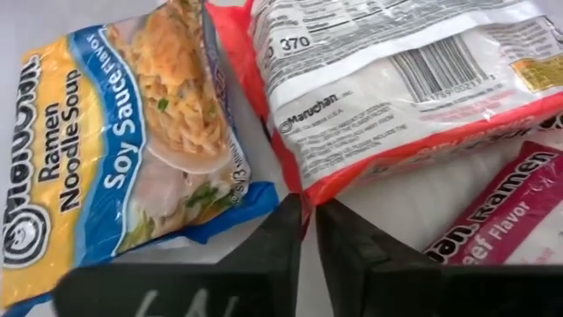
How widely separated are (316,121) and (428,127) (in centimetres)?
3.8

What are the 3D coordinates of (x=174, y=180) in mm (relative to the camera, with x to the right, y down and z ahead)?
(-39, 7, 101)

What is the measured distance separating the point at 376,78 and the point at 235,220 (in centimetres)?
7.1

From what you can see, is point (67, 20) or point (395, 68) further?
point (67, 20)

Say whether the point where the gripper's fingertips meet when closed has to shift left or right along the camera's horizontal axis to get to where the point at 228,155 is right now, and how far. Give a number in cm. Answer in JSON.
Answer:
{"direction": "left", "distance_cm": 3.1}

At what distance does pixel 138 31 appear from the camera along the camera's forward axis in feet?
0.42

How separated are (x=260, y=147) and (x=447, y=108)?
0.08 metres

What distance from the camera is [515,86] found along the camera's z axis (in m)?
0.10

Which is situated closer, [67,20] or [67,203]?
[67,203]

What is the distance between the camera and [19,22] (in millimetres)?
186

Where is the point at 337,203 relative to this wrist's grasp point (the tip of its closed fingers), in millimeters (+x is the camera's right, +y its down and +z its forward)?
(8, -5, -15)

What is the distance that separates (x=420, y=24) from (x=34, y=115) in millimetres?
168

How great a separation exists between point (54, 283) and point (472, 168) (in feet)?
0.55

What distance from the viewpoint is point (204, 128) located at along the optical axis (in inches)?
4.34

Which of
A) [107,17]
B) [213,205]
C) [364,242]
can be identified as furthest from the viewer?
[107,17]

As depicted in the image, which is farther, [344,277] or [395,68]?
[395,68]

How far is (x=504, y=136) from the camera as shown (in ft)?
0.36

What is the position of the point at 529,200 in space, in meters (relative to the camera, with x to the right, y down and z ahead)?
(0.081, 0.013, 0.093)

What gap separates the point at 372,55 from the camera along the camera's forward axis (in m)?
0.11

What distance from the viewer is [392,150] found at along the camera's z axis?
0.306ft

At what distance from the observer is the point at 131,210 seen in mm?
100

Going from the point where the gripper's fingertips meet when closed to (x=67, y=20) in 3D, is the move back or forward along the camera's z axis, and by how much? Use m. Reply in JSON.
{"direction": "forward", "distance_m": 0.073}

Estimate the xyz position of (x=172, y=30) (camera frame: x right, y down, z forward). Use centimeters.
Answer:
(-5.0, -5.9, 12.8)

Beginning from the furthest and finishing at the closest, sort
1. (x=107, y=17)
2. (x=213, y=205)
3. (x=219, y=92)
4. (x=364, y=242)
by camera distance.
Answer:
(x=107, y=17) → (x=219, y=92) → (x=213, y=205) → (x=364, y=242)

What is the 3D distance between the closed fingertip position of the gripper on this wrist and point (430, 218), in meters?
0.05

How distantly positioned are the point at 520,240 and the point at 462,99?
48 mm

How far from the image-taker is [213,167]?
10.2cm
